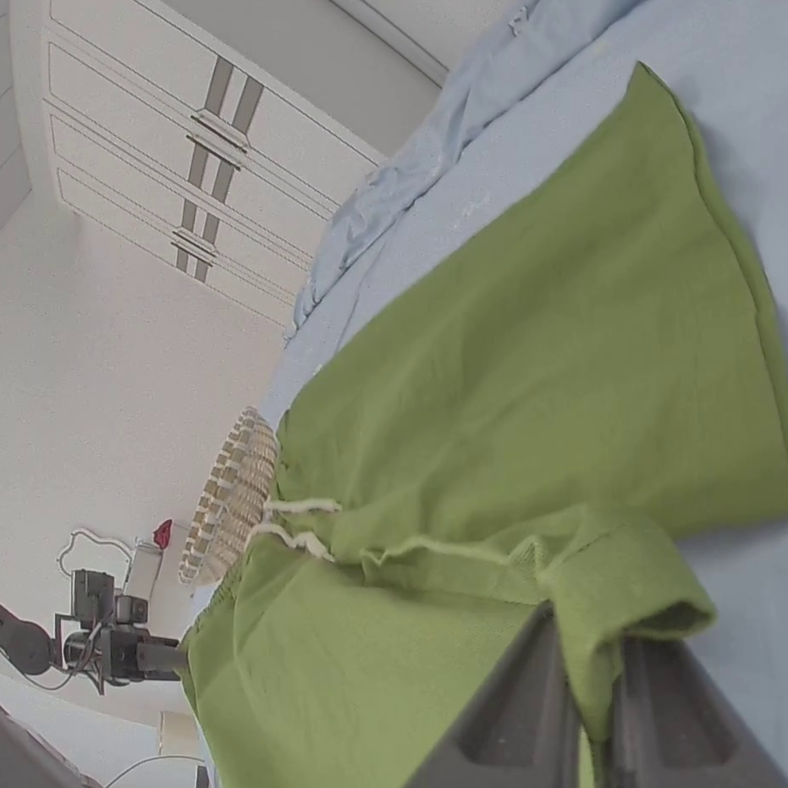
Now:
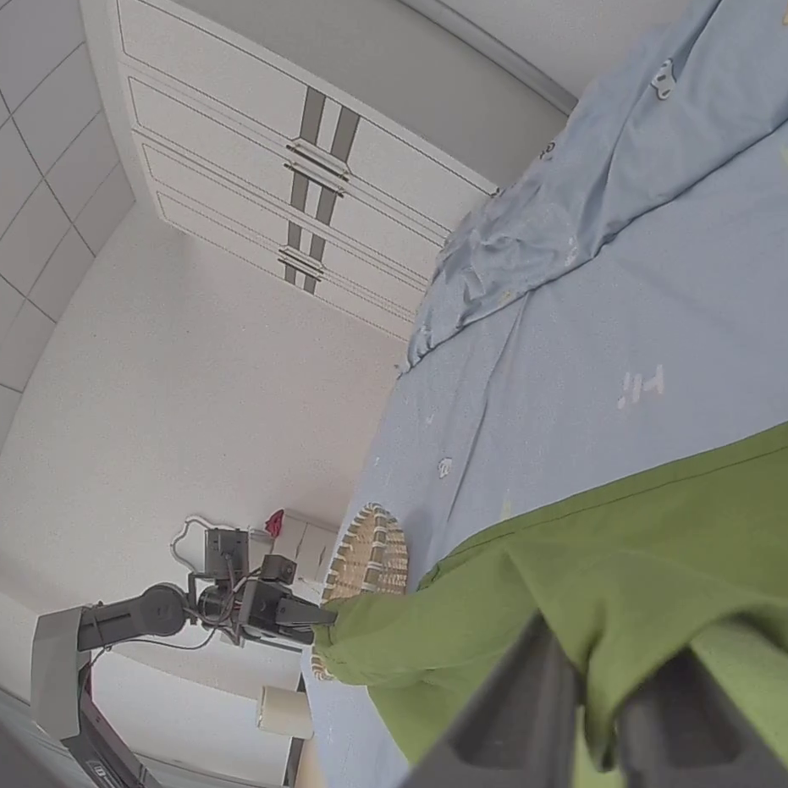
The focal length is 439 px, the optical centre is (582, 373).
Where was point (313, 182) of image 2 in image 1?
[213, 155]
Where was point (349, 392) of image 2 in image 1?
[238, 391]
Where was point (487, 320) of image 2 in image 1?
[365, 254]
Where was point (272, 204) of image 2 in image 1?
[171, 180]
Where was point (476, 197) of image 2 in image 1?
[365, 168]
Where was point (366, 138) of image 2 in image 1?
[268, 109]
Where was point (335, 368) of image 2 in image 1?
[224, 366]
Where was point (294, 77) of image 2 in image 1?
[207, 46]
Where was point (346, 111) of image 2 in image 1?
[251, 81]
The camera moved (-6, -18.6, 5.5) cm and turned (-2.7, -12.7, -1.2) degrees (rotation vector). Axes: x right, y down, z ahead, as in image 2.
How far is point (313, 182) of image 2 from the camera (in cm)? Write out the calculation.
In image 1: (213, 155)
Lens distortion: too large to triangulate
Depth by eye ≈ 136.7 cm
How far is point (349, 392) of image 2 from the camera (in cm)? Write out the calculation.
In image 1: (238, 391)
Lens distortion: too large to triangulate
Depth by eye ≈ 294.2 cm
